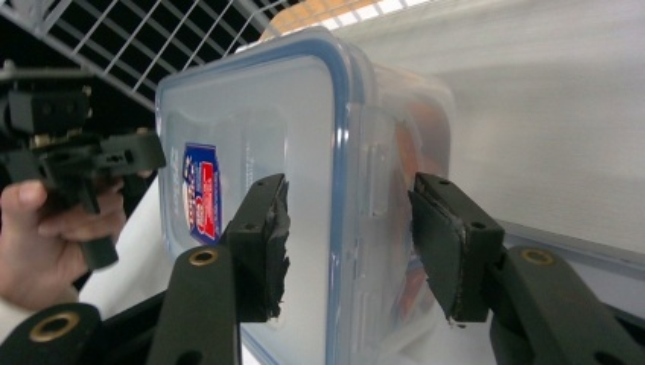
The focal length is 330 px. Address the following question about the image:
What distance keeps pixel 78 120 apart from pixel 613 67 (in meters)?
0.35

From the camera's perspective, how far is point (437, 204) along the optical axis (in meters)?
0.08

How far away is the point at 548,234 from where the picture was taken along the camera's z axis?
0.14 m

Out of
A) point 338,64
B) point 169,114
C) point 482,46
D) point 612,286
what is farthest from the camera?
point 169,114

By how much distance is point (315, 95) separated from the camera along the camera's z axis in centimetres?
9.6

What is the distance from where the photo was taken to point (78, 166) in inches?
8.27

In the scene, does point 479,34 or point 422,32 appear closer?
point 479,34

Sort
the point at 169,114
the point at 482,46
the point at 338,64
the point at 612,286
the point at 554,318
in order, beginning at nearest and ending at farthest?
the point at 554,318, the point at 338,64, the point at 612,286, the point at 482,46, the point at 169,114

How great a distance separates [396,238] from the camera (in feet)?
0.32

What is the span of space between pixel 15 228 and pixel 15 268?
4.6cm

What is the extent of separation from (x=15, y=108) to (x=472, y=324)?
12.48 inches

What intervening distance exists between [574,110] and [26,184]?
12.55 inches

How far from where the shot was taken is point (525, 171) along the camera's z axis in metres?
0.15

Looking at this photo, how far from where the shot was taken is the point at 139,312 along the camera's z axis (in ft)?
0.20

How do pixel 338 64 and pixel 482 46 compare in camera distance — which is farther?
pixel 482 46

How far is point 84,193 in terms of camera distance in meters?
0.22

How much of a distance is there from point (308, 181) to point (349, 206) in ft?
0.07

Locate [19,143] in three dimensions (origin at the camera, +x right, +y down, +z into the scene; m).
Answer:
(-0.224, -0.028, 0.243)

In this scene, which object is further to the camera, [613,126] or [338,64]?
[613,126]

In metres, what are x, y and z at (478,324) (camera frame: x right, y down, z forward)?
(0.066, 0.060, 0.139)

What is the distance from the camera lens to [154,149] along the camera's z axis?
20.9 centimetres

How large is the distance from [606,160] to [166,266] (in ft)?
1.16

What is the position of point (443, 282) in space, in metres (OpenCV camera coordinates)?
(0.029, 0.023, 0.077)
